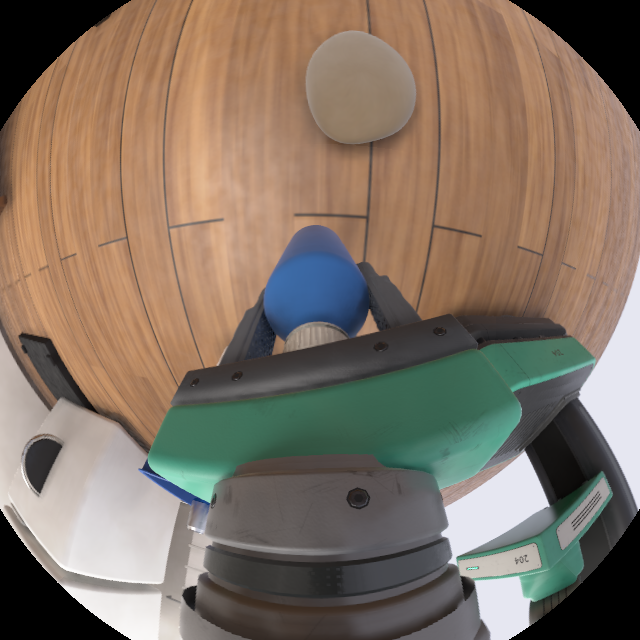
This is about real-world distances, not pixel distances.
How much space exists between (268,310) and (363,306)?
0.057 meters

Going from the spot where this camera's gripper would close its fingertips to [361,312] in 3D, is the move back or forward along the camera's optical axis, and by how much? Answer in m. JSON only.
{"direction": "back", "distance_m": 0.056}

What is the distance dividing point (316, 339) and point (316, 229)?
16.6 centimetres

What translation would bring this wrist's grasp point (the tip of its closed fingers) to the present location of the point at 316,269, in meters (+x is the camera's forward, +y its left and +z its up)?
(-0.065, 0.000, 0.000)

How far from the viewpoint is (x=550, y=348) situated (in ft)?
0.979

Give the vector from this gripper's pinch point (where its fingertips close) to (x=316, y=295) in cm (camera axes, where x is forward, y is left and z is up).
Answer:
(-7.3, 0.0, -1.5)

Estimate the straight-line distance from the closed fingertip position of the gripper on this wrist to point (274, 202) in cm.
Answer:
25.0

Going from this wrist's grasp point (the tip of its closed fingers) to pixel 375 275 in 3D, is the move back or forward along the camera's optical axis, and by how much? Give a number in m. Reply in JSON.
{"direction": "back", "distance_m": 0.041}

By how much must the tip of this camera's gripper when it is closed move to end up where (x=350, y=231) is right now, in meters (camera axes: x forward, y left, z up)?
(0.191, -0.056, 0.130)

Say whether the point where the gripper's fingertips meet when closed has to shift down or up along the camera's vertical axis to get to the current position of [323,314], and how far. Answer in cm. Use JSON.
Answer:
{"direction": "down", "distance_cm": 2.5}

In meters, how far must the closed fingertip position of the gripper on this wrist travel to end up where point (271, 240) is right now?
0.244

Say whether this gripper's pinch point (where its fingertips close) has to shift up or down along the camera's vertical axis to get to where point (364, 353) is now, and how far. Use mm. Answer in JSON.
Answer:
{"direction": "down", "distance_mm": 38}

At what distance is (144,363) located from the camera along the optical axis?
0.540 metres

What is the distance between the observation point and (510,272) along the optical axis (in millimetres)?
405

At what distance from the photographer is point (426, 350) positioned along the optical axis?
61 mm

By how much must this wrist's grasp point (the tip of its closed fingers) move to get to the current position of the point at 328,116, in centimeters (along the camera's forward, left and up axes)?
(3.8, -1.4, 25.8)

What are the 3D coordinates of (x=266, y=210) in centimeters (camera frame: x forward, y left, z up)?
(35.2, 9.3, 19.1)

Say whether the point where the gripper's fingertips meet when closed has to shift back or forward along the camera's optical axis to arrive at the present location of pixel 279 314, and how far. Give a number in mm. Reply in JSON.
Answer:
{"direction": "back", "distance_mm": 64}

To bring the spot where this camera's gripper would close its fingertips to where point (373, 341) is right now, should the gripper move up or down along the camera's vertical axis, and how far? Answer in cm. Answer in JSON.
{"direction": "down", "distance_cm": 3.4}

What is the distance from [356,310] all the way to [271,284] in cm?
5.1
